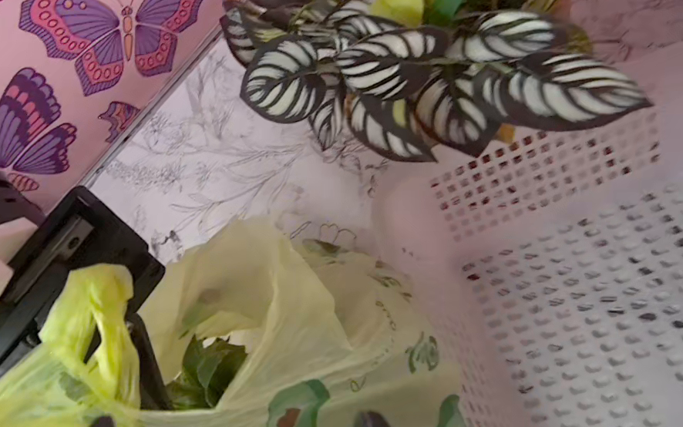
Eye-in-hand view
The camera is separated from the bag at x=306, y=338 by 0.21 m.
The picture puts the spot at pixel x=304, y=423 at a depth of 0.21 m.
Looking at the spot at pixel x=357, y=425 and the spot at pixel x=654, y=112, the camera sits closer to the spot at pixel x=357, y=425.
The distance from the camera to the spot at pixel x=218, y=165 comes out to 0.63 m.
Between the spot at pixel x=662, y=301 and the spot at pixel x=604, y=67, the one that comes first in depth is the spot at pixel x=604, y=67.
